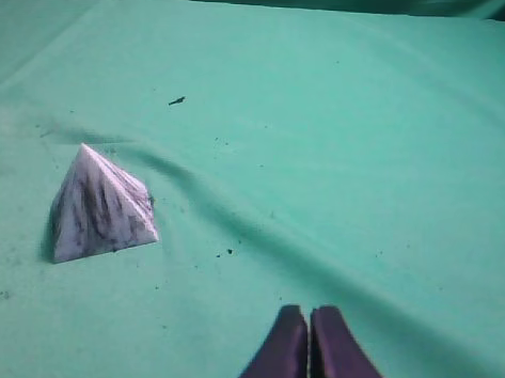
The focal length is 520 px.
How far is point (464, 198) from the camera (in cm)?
37.1
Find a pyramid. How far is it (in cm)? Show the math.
Position in the image: (101, 208)
Opposite edges: (86, 145), (107, 251)
Span in pixels = sqrt((107 - 86)^2 + (251 - 145)^2) = 108 px
Real span ≈ 6.5 cm
Depth = focal length * real span / span in pixels = 520 * 6.5 / 108 = 31.3 cm
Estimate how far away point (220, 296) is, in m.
0.298
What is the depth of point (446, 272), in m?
0.317
